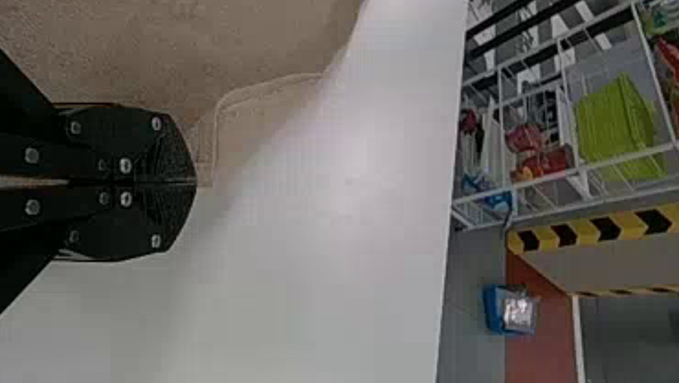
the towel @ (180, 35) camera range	316 mm
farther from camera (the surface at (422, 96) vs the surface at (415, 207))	the surface at (422, 96)
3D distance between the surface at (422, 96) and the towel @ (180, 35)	339 mm
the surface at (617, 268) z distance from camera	2210 mm
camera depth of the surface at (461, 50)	666 mm
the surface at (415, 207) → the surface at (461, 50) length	340 mm
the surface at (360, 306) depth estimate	379 mm
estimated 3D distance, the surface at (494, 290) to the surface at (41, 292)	1989 mm
